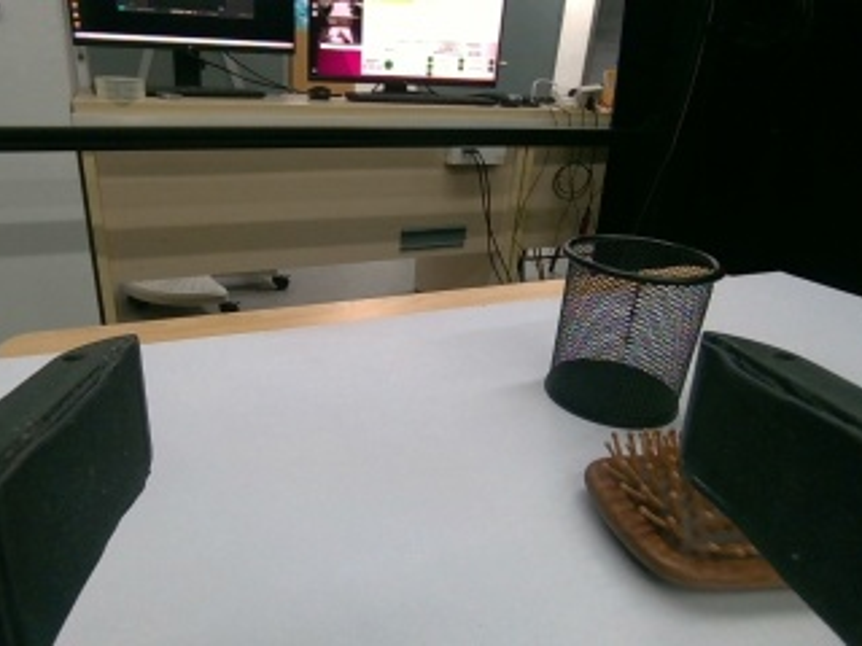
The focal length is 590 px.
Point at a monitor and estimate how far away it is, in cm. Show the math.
Pixel: (400, 44)
Edges: (308, 45), (499, 45)
Apparent size = 499 - 308 = 191 px
Physical size ≈ 60.1 cm
Depth = focal length × physical size / apparent size = 590 × 60.1 / 191 = 185.6 cm
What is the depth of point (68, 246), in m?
1.330
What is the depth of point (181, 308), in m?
2.050
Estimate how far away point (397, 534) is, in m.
0.265
